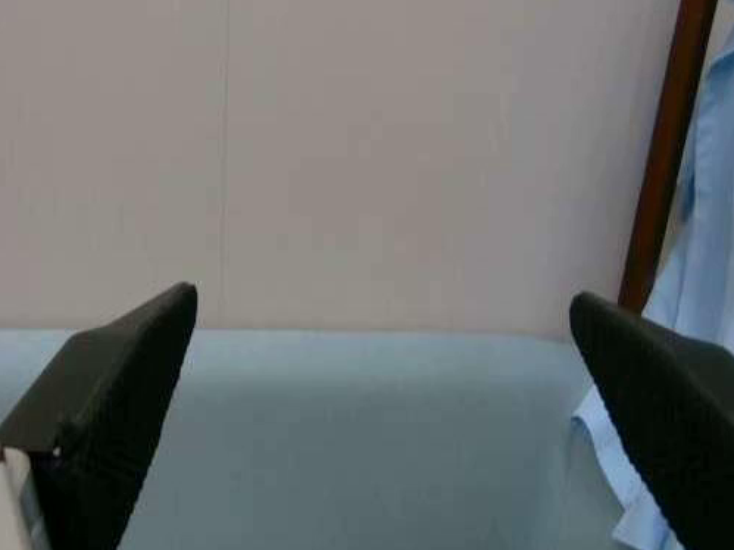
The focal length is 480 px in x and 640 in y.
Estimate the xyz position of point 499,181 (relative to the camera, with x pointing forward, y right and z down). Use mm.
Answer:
(815, 221, -116)

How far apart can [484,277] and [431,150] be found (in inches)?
7.70

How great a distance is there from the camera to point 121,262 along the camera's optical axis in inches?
26.04

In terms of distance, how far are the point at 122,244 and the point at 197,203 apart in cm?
11.3

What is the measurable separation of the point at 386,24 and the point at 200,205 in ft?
1.093

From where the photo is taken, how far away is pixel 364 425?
73.1cm

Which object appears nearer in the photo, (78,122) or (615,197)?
(78,122)

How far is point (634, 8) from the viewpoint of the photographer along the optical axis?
835 millimetres

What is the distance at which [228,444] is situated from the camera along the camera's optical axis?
675 millimetres

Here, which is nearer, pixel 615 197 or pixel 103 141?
pixel 103 141

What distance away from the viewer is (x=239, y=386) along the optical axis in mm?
677

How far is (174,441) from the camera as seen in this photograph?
651mm

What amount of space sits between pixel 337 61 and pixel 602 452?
61.7cm

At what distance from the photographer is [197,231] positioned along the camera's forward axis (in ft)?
2.247

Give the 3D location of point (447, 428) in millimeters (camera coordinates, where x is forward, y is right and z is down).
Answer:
(769, 130, 187)

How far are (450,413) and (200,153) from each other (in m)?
0.484

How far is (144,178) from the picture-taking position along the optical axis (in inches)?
25.58

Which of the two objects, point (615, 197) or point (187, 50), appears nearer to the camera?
point (187, 50)

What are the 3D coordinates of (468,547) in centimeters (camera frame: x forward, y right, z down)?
(81.2, 17.5, 35.3)

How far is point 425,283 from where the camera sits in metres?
0.806

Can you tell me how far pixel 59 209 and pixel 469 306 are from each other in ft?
2.103
